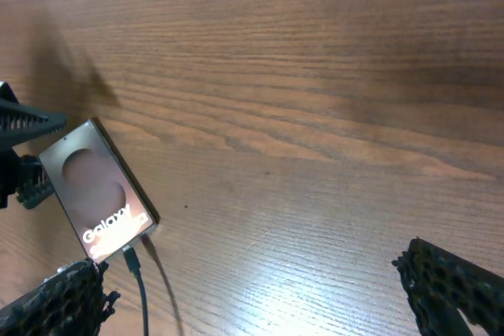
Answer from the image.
Forward gap along the tool axis between gripper tips and the phone?
0.22 m
How far do I shift left or right to line up with the phone?
0.16 m to the left
